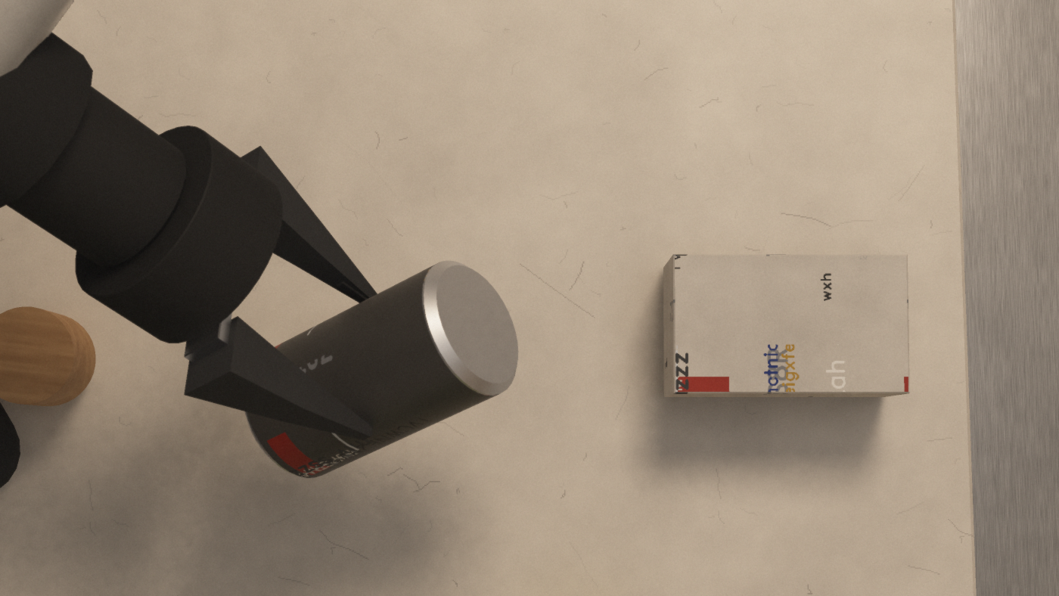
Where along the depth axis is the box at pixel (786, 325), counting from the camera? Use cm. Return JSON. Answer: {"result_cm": 96.6}
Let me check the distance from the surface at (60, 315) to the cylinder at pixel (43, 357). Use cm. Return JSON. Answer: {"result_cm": 3.1}
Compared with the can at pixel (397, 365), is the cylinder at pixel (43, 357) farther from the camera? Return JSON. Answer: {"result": true}
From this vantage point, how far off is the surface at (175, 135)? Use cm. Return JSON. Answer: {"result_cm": 81.9}
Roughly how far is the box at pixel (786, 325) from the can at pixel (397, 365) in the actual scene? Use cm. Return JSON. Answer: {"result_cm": 22.3}
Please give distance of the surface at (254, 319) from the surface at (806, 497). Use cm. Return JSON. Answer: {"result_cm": 31.6}
